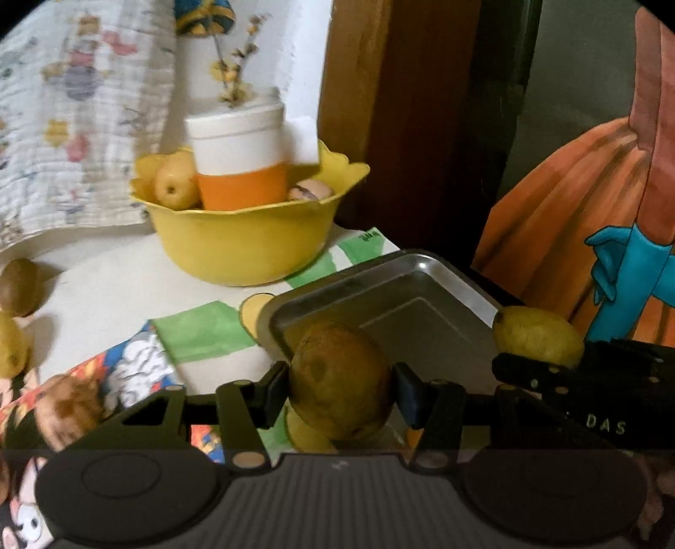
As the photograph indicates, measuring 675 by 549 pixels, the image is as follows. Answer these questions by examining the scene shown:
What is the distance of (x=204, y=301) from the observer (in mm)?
256

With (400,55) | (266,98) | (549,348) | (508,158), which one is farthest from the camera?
(508,158)

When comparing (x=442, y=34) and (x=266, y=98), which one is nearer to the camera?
(x=266, y=98)

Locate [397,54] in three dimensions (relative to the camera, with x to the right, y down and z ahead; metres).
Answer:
(0.061, -0.252, 0.255)

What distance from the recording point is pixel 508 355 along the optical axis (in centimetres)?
17.1

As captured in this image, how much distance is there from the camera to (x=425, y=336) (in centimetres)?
25.5

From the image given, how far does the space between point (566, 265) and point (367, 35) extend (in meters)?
0.405

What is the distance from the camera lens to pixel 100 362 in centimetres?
18.6

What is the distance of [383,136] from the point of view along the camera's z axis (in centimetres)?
31.6

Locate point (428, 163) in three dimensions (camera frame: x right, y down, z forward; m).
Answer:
(0.130, -0.190, 0.417)

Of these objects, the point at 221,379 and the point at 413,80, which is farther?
the point at 413,80

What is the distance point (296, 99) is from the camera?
1.133ft

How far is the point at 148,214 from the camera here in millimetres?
291

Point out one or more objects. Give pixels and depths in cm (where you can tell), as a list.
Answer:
- brown kiwi (20,287)
- yellow bowl (245,241): 21.3 cm
- yellow fruit (11,351)
- orange-and-white jar (241,165): 21.4 cm
- striped fruit (68,412)
- metal tray (422,296): 29.0 cm

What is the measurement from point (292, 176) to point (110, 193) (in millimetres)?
193

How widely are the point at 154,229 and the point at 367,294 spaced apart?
0.849 feet

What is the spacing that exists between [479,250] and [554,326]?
0.353 meters

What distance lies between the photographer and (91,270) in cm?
25.9
